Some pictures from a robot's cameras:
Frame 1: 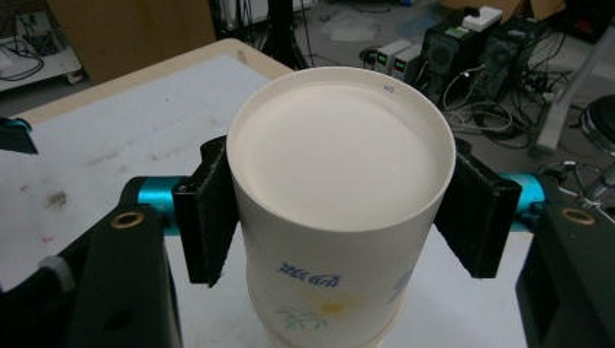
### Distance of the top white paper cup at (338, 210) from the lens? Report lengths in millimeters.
roughly 78 mm

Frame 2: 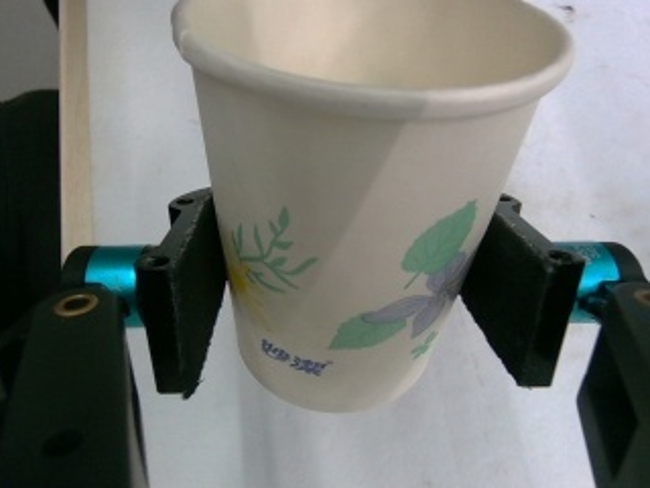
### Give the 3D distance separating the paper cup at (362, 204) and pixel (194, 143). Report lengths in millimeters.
roughly 151 mm

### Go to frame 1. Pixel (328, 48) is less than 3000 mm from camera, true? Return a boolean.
true

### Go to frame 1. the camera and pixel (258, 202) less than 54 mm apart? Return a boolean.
false

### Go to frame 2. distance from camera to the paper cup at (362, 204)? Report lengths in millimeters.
roughly 61 mm

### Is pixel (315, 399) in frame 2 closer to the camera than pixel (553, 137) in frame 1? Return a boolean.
true

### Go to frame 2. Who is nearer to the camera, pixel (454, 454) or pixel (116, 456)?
pixel (116, 456)

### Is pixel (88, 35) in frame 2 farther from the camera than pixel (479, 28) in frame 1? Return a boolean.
false

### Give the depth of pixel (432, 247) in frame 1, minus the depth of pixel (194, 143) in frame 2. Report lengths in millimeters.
120 mm

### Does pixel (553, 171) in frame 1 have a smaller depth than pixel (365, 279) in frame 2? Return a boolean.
false

